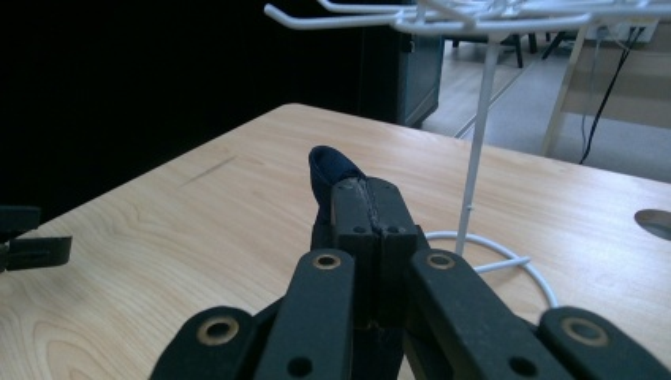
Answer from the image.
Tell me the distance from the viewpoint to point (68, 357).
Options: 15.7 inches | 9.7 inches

9.7 inches

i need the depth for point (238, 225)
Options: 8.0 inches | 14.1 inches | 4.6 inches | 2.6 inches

14.1 inches

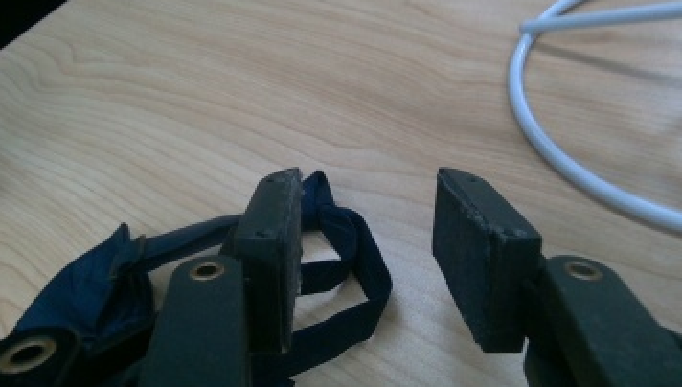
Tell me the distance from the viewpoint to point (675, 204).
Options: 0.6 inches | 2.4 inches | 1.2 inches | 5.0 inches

5.0 inches

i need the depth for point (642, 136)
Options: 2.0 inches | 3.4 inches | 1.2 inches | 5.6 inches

5.6 inches

